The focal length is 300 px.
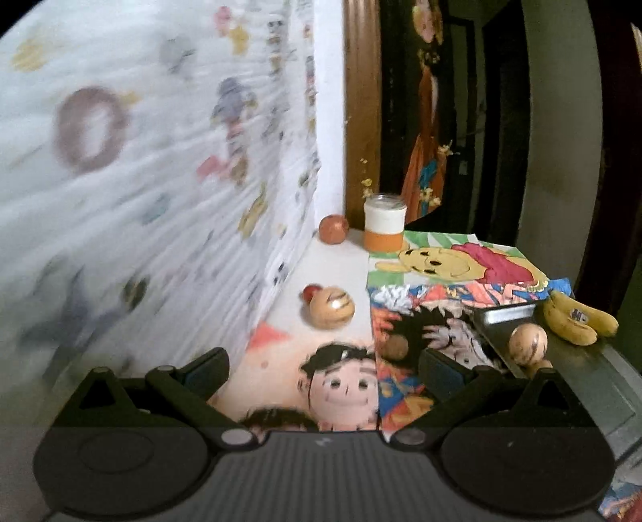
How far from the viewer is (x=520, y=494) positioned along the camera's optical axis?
0.107ft

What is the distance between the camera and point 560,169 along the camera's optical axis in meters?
1.038

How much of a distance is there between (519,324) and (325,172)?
0.505 metres

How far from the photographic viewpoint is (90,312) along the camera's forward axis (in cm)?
9.5

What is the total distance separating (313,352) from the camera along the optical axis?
336 millimetres

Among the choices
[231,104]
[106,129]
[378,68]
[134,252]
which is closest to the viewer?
[106,129]

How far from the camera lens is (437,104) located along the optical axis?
1.068m

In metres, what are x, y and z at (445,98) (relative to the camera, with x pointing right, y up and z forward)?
(0.572, 0.852, 1.136)

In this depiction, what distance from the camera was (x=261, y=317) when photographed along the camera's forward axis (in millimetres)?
319

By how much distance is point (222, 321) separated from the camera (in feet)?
0.688

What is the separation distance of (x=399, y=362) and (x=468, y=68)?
268.0 centimetres

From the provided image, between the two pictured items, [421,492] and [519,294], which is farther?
[519,294]

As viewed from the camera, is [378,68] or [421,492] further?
[378,68]

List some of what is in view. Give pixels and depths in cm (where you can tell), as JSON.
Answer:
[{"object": "tan striped fruit", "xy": [528, 343], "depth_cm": 27.6}, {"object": "orange-and-white jar", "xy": [383, 228], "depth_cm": 56.9}, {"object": "cartoon-printed table cover", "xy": [462, 261], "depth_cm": 56.4}, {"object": "apple", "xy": [333, 228], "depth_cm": 61.6}, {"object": "metal tray", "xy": [594, 374]}, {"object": "patterned curtain", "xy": [161, 181], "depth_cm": 12.7}]

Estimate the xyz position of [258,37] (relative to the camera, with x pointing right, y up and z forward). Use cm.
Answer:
(-5.7, 20.8, 19.1)

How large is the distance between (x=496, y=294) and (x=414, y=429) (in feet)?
1.466

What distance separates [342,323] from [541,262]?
1467 millimetres

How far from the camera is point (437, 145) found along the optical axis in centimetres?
116.7
